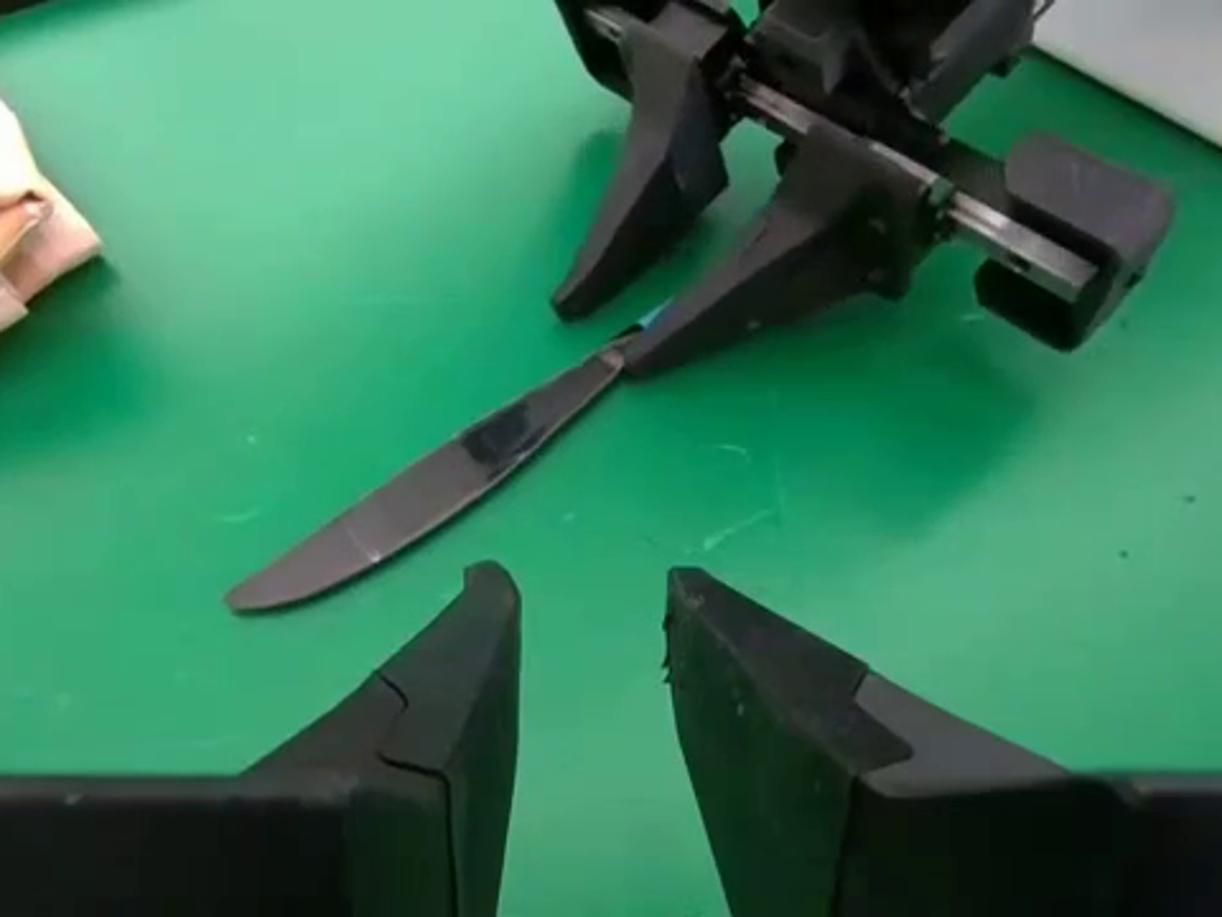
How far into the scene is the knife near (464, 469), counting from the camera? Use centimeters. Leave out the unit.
21.9
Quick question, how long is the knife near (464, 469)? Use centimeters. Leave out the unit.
11.9
